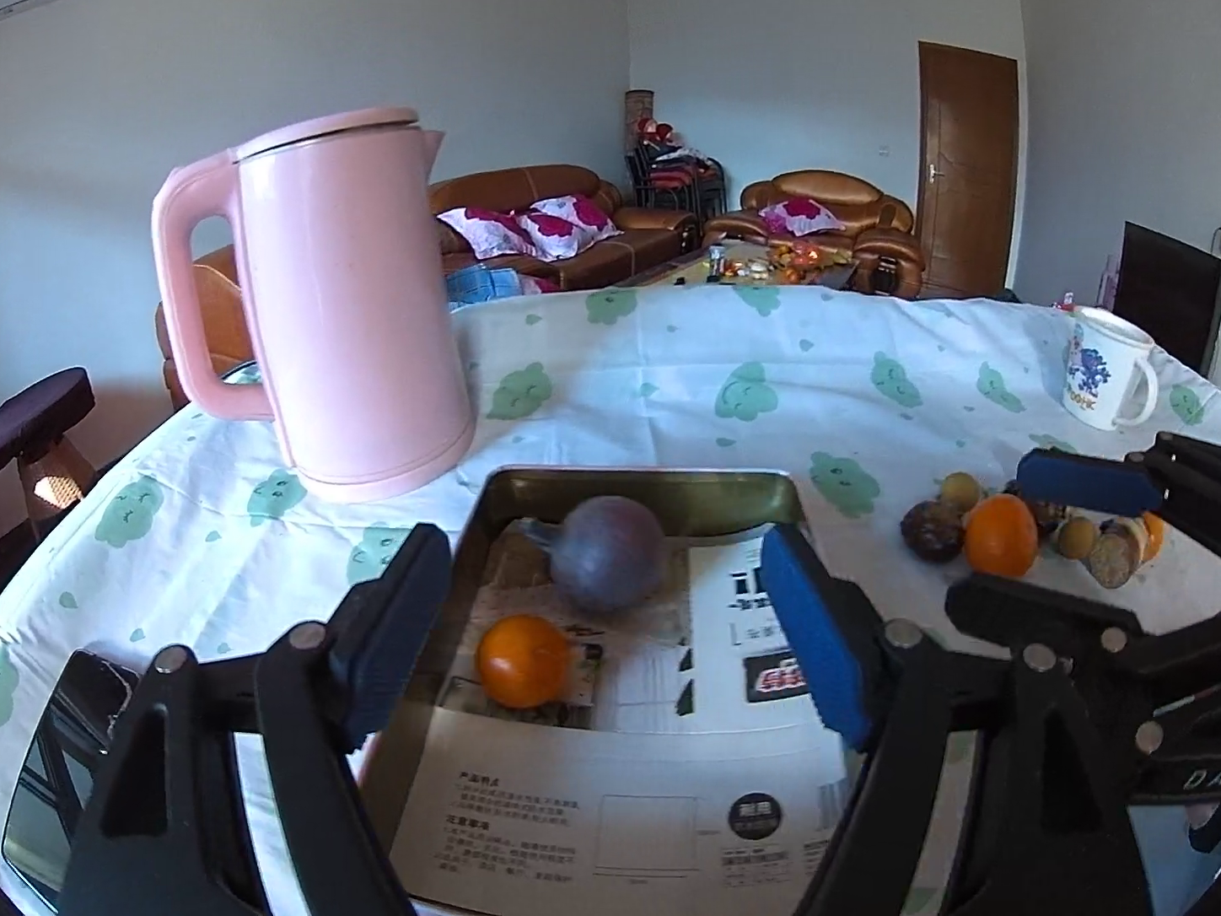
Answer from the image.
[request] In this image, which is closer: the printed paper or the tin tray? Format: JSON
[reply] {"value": "printed paper"}
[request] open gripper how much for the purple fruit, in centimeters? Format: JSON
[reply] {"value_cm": 4.9}
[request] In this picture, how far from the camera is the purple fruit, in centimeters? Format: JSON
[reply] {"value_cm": 18.8}
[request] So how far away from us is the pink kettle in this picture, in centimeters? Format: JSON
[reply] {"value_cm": 26.0}
